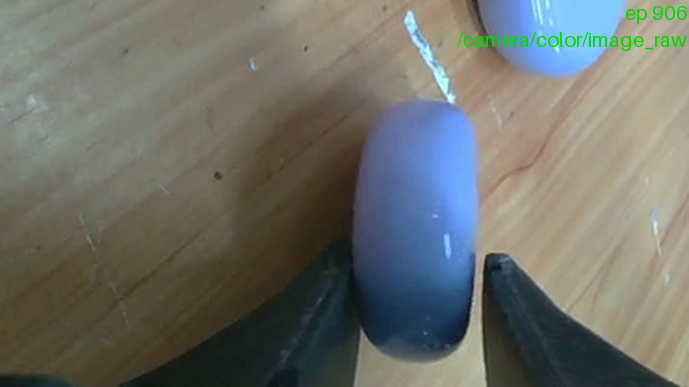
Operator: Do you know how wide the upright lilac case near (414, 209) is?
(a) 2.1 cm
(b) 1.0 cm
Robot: a
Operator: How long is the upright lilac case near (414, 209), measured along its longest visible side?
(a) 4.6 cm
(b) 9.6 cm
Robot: a
